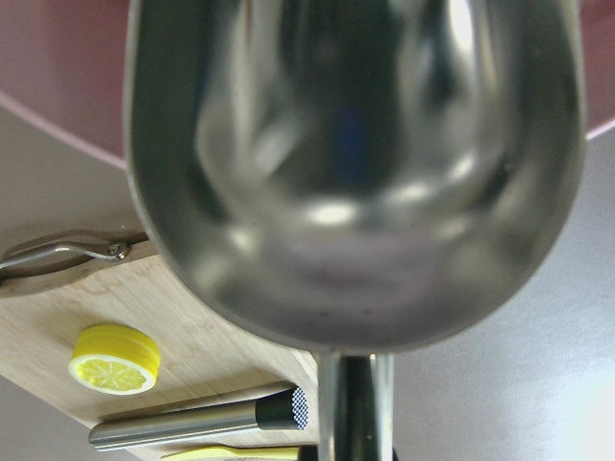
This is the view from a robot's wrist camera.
(1) For the spot at (x=71, y=279) and the spot at (x=512, y=279), which is farther from the camera?
Solution: the spot at (x=71, y=279)
(2) How far away from the viewer does the spot at (x=17, y=435) sit, in centimetres?
Solution: 48.6 cm
(3) So how far away from us is the spot at (x=470, y=322) in this picture, in centimetres?
Solution: 15.3 cm
(4) I'd like the distance from the camera to the spot at (x=77, y=344). Answer in centimetres.
Solution: 30.5 cm
(5) The spot at (x=415, y=414) vs the spot at (x=95, y=183): is the first one nearer the camera?
Solution: no
(6) Find the distance between the spot at (x=470, y=322) and the spot at (x=77, y=344). Answer in centimetres.
Solution: 26.7 cm
